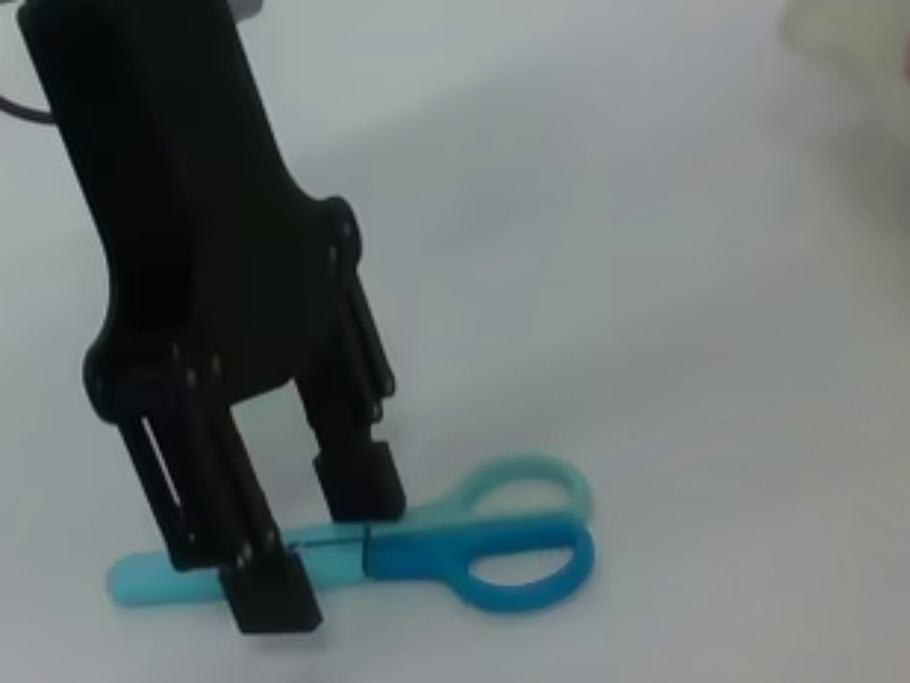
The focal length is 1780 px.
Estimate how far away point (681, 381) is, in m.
0.462
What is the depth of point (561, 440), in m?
0.456
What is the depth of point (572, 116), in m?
0.592
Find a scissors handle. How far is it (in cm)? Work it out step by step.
Position in the image: (440, 554)
Edges: (400, 579), (593, 555)
Size in the image = √((593 − 400)² + (579 − 555)²) = 194 px
Physical size ≈ 4.6 cm
Distance from the camera = focal length × physical size / size in the image = 1780 × 4.6 / 194 = 42.2 cm
